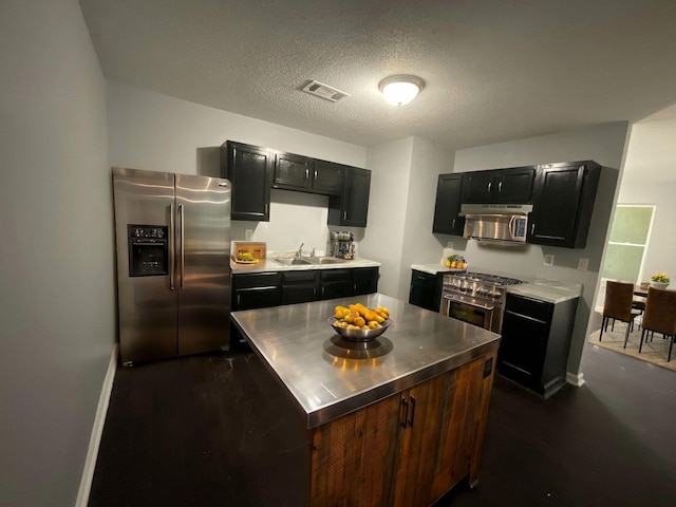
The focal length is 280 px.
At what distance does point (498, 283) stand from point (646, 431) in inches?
60.2

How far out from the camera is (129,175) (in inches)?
93.3

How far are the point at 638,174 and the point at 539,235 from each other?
12.2ft

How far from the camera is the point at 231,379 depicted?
99.1 inches

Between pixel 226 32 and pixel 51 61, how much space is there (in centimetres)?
98

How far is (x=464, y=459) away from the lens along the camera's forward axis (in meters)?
1.53

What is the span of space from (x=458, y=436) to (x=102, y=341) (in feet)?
8.22

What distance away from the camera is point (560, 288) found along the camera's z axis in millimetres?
2916

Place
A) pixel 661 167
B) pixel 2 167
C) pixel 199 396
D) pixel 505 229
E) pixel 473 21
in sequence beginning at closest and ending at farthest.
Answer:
pixel 2 167 < pixel 473 21 < pixel 199 396 < pixel 505 229 < pixel 661 167

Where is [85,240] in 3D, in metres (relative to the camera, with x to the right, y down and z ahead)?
(-1.48, -0.08, 1.62)

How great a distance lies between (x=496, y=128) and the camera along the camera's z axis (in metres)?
3.05

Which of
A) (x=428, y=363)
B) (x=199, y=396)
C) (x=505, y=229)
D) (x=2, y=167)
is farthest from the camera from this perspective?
(x=505, y=229)

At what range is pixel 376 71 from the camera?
206 cm

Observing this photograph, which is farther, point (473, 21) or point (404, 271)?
point (404, 271)

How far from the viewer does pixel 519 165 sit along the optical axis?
11.1ft

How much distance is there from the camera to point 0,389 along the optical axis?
0.70 meters

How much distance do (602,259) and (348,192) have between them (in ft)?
9.50

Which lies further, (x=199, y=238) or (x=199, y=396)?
(x=199, y=238)

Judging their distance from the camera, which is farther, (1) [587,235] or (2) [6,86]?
(1) [587,235]

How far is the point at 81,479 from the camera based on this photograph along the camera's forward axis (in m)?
1.38

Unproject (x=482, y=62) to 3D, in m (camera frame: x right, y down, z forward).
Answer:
(0.97, -1.29, 1.87)

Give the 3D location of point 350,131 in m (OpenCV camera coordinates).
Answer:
(0.16, -1.56, 3.53)

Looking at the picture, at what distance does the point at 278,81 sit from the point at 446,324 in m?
2.31
